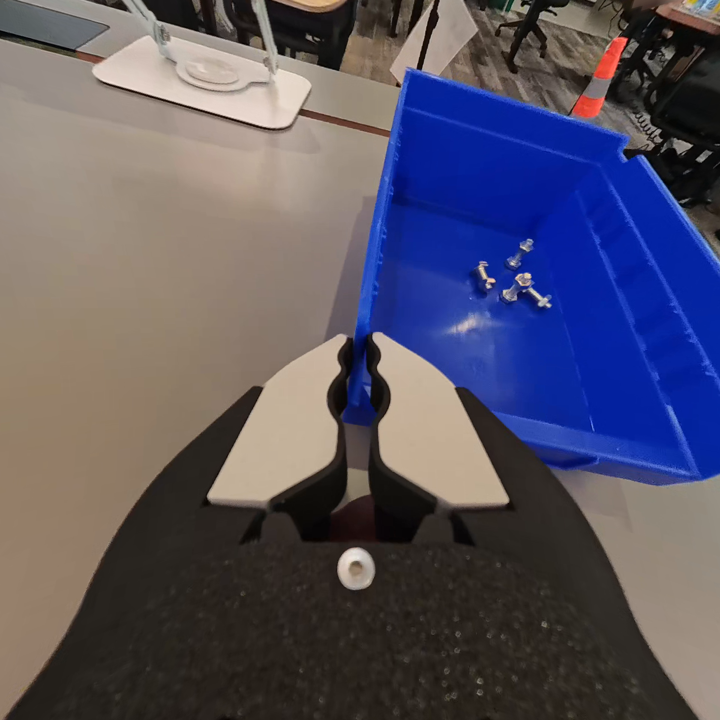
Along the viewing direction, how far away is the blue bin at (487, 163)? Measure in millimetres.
302 millimetres
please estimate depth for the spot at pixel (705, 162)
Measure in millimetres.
2130 millimetres
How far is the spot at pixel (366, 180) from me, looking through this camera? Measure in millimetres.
346 millimetres
